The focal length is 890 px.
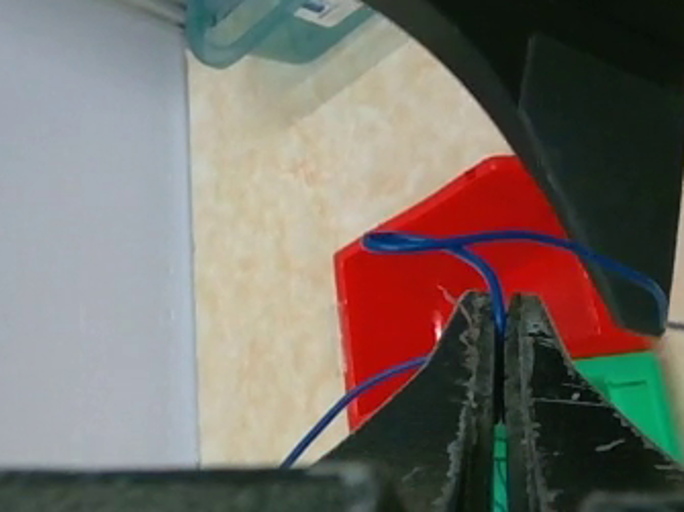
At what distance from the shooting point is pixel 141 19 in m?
0.988

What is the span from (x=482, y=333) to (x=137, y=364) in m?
0.744

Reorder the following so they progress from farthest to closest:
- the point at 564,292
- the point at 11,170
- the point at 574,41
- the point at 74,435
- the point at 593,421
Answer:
the point at 11,170, the point at 74,435, the point at 564,292, the point at 574,41, the point at 593,421

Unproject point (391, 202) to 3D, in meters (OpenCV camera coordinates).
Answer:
(0.039, -0.040, 0.665)

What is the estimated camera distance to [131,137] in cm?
92.2

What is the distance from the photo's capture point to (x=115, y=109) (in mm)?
920

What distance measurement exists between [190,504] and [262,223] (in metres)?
0.761

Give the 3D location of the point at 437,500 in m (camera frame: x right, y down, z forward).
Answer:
(0.008, 0.019, 0.070)

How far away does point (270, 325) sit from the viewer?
753 mm

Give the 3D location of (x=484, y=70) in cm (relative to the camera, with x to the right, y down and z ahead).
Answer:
(3.5, -4.5, 21.0)

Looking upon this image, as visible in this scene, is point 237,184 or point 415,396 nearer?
point 415,396

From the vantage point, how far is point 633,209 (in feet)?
0.715

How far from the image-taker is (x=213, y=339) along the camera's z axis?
81.4 cm

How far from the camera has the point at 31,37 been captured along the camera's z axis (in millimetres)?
892

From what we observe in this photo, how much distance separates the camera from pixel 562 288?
0.524 meters

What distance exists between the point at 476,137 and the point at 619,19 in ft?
1.273

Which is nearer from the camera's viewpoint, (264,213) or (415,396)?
(415,396)

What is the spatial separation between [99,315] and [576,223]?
26.42 inches

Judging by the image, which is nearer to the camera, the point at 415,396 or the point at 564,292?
the point at 415,396

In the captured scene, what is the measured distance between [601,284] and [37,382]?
2.106ft

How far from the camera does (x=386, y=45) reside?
2.310ft

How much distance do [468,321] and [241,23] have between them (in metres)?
0.635

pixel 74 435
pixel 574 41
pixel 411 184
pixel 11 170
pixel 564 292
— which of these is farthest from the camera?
pixel 11 170
